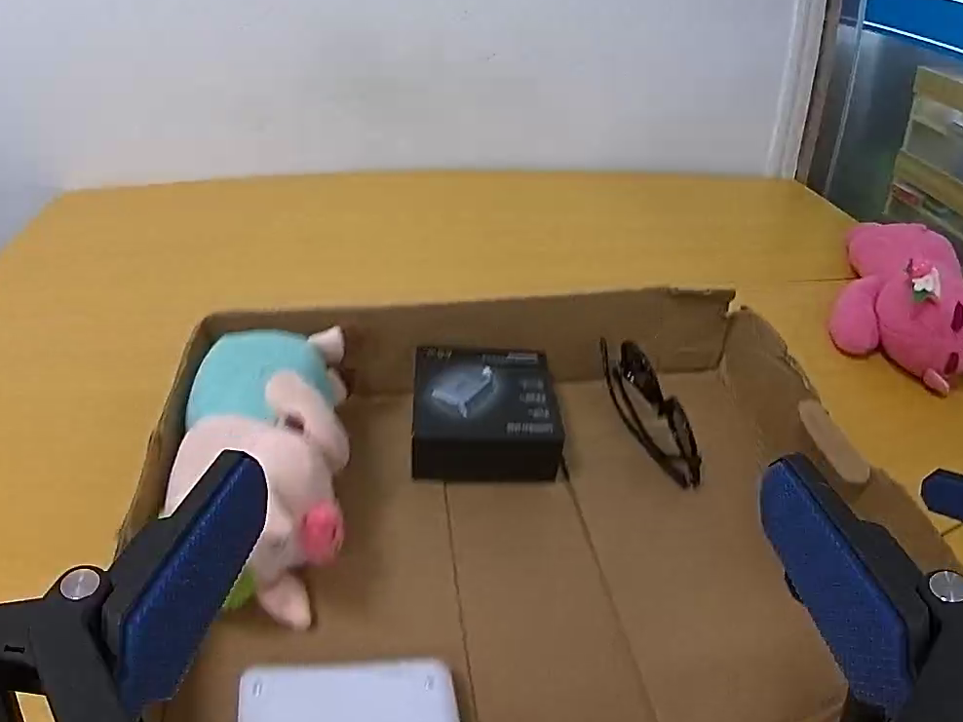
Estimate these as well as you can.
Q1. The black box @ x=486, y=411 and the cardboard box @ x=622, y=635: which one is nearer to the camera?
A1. The cardboard box.

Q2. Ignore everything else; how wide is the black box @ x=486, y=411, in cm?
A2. ~10.0 centimeters.

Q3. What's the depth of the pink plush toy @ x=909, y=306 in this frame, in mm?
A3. ~520 millimeters.

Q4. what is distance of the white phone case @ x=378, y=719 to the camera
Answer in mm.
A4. ~220 millimeters.

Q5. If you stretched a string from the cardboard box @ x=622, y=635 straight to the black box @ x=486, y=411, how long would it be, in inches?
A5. ~6.9 inches.

